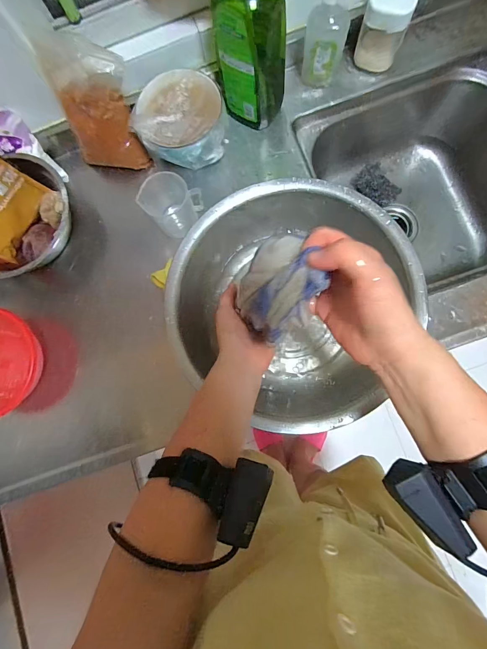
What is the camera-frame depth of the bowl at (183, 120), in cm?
53.1
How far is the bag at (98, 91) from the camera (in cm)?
52.4
